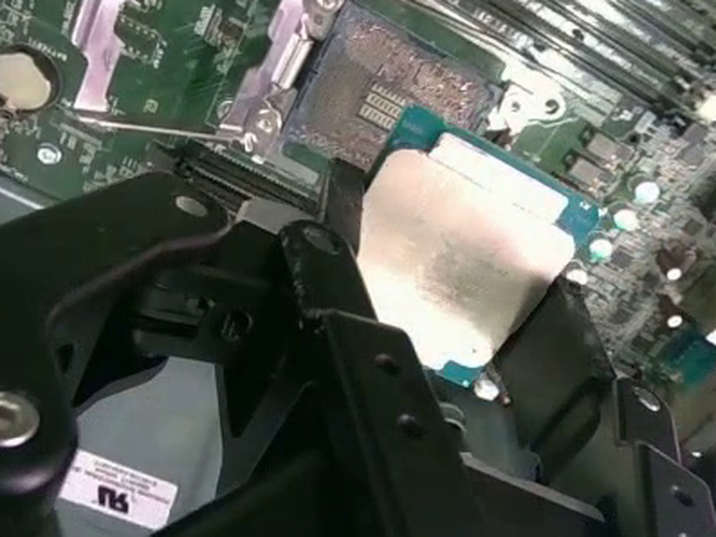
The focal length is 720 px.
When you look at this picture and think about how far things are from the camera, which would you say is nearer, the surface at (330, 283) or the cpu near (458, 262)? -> surface at (330, 283)
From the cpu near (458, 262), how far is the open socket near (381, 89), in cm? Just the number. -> 11.6
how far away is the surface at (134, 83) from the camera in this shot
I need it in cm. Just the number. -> 25.0
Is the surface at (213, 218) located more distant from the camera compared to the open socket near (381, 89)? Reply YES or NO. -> NO
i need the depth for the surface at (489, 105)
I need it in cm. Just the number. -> 24.1
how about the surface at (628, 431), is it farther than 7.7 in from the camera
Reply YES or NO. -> NO
